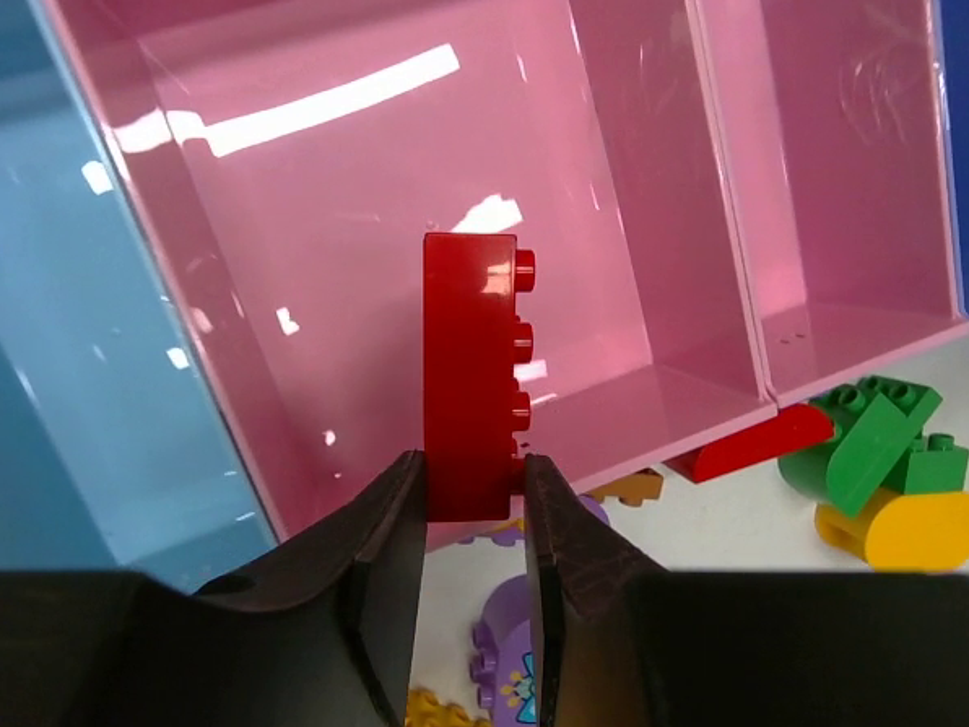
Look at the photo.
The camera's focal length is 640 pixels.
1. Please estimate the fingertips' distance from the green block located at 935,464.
22.8 cm
